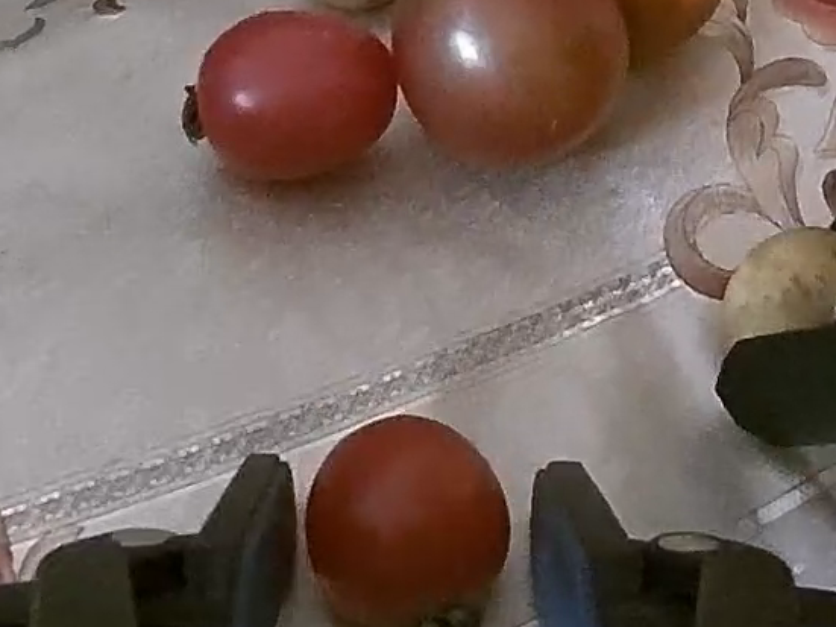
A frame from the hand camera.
the brownish tomato at (408, 530)–the red tomato at (292, 97) distance = 8 cm
nearer of the red tomato at (292, 97) and the brownish tomato at (408, 530) = The brownish tomato
the red tomato at (292, 97) grasp width = 4 cm
